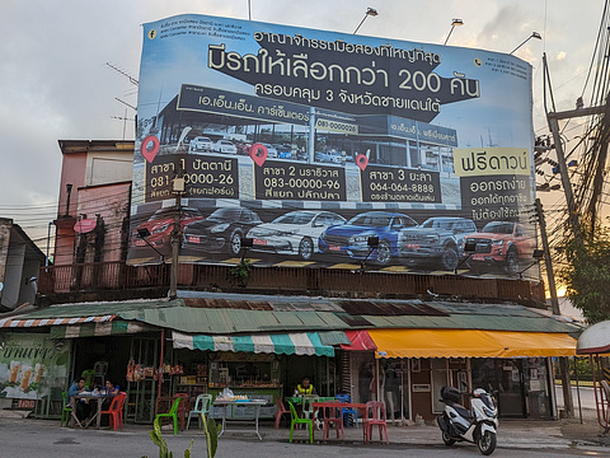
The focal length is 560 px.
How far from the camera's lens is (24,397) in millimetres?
14946

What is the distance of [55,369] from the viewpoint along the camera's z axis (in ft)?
49.4

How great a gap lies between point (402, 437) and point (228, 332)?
4.68 m

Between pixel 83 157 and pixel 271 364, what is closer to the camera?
pixel 271 364

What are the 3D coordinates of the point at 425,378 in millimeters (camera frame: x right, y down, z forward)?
(3494, 4357, 16550)

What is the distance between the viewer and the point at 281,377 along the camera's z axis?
16127 mm

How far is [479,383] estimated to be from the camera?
56.1ft

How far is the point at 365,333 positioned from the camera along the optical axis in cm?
1441

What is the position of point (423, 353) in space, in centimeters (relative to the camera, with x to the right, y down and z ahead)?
(293, 307, 1405)

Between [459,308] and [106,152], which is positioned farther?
[106,152]

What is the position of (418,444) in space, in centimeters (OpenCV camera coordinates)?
(236, 449, 1180)

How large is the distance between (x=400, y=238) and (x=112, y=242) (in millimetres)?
9447

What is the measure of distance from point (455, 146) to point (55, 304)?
47.0 feet

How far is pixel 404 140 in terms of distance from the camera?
19361mm

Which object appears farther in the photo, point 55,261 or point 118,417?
point 55,261

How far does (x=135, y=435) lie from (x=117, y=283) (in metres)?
5.96

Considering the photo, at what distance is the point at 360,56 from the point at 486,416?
1345 cm

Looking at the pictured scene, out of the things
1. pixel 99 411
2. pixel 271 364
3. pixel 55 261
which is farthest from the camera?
pixel 55 261

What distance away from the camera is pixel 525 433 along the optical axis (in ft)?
46.2

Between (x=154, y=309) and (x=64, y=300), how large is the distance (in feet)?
14.9

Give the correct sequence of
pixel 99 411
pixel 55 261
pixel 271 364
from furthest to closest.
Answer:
pixel 55 261 > pixel 271 364 > pixel 99 411

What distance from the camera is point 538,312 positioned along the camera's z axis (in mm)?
18562

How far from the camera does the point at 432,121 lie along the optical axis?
2003cm
